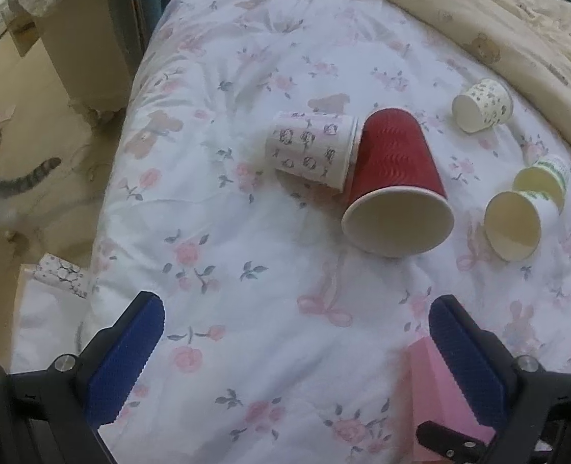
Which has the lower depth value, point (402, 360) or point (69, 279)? point (402, 360)
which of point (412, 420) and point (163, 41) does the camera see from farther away point (163, 41)
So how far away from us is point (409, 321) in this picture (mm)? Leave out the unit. 242
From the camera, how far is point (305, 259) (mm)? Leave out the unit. 258
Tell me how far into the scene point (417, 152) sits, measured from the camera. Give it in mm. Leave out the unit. 228
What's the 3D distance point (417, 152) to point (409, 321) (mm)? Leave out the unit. 140
